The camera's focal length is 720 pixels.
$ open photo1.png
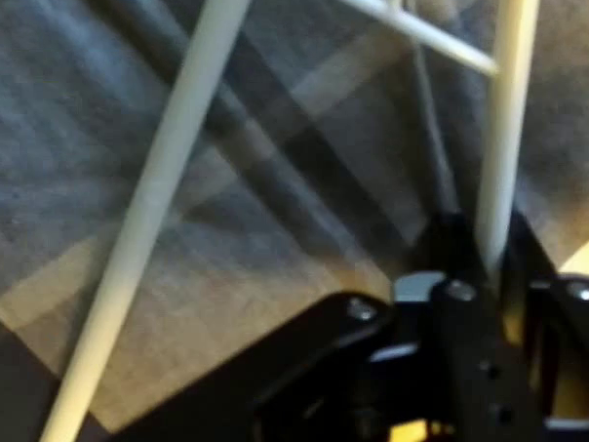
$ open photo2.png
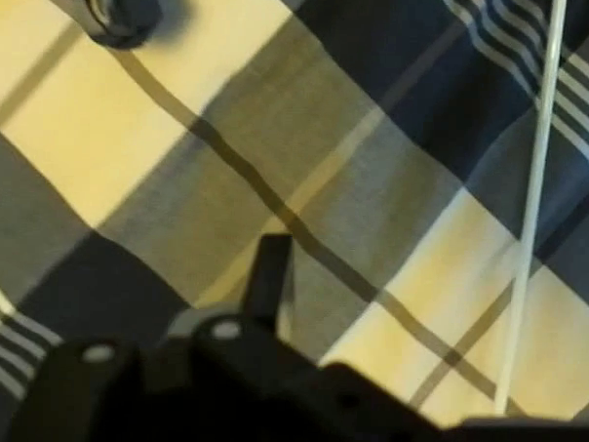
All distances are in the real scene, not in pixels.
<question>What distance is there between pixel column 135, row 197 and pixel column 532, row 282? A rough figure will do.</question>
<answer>About 23 centimetres</answer>
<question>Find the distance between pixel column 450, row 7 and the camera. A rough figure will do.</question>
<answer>About 36 centimetres</answer>
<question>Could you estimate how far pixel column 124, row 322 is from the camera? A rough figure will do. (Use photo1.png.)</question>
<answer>About 17 centimetres</answer>
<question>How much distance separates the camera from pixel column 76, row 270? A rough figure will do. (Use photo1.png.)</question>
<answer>About 16 centimetres</answer>
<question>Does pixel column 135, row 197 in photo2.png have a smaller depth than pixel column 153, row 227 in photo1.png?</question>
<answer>Nope</answer>
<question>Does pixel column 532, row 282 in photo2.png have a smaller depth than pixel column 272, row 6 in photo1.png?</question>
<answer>Nope</answer>
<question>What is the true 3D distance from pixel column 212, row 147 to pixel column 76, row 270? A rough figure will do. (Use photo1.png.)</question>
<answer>About 4 centimetres</answer>
